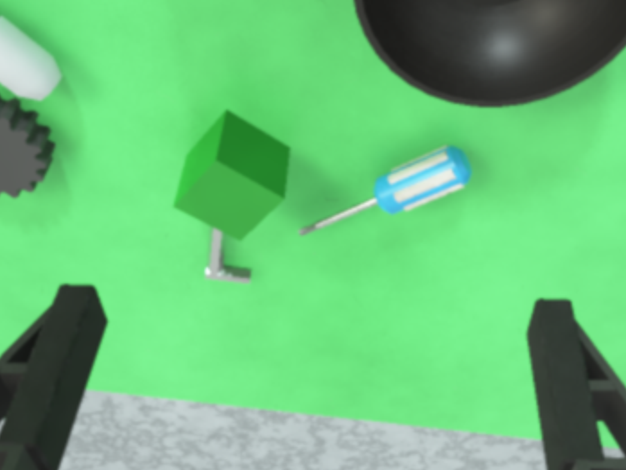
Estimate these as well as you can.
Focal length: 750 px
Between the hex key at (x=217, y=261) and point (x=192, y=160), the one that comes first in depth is point (x=192, y=160).
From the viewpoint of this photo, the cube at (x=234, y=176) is 315 mm away.
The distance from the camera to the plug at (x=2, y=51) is 295 mm.
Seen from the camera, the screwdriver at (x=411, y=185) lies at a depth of 337 mm.
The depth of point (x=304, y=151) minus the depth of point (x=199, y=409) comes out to -1787 mm.
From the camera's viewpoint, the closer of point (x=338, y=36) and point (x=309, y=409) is point (x=338, y=36).
